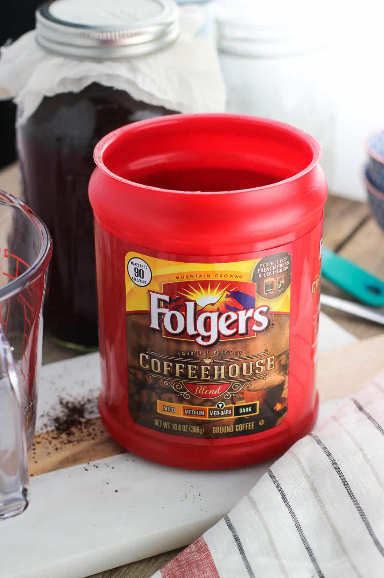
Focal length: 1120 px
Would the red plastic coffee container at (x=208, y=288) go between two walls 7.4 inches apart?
yes
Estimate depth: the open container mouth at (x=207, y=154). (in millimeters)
about 571 millimeters
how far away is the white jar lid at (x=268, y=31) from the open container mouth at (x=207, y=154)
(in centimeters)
about 23.3 centimeters
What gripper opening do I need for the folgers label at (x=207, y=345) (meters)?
about 0.079 meters
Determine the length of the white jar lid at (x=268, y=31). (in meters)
about 0.074 meters
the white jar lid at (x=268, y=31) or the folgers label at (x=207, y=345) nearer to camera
the folgers label
